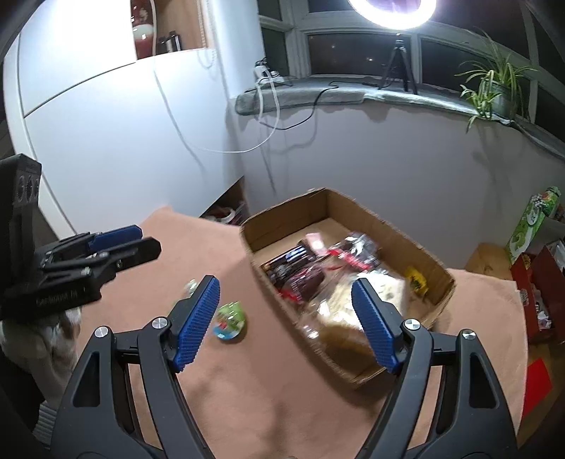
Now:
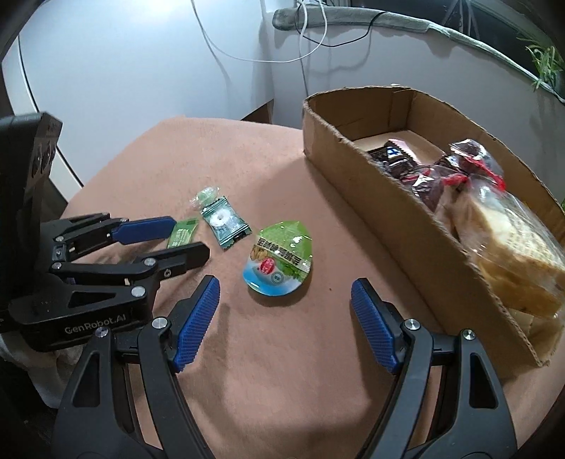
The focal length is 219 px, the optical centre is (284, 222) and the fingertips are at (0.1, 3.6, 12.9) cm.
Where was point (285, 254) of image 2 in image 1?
[231, 319]
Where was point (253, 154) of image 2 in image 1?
[218, 253]
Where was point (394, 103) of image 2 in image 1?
[312, 204]
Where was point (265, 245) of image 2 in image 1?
[222, 315]
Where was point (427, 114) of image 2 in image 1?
[338, 207]
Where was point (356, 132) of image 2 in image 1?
[282, 233]
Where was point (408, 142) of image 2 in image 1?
[322, 233]
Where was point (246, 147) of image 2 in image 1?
[214, 247]
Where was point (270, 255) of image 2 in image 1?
[224, 320]
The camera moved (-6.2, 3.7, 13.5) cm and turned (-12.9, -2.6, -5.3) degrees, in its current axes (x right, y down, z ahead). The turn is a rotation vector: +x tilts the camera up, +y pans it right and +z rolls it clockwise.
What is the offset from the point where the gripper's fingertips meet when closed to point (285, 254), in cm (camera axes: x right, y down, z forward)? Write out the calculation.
Match in image 1: (231, 319)
Lens distortion: too large to triangulate
Estimated depth ~ 12.7 cm
Right of the camera = (x - centre x) * depth / focal length = (285 - 284) * 12.7 / 219 = 0.1 cm
Down from the camera = (y - centre y) * depth / focal length = (254 - 222) * 12.7 / 219 = 1.9 cm
From the fingertips = (right, down, depth) - fingertips = (0.1, 1.9, 12.7) - (0.1, 3.6, 12.9) = (0.0, -1.7, -0.2) cm
Is that point where the fingertips would close? maybe
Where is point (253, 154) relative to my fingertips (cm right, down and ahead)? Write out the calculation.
Match in image 1: (218, 253)
Lens distortion: too large to triangulate
Estimated depth ~ 22.5 cm
Right of the camera ~ -3.3 cm
Down from the camera ~ -7.3 cm
From the fingertips = (right, down, depth) - fingertips = (-3.3, -7.3, 22.5) - (0.1, 3.6, 12.9) = (-3.4, -10.9, 9.6) cm
Is that point where the fingertips would close? no
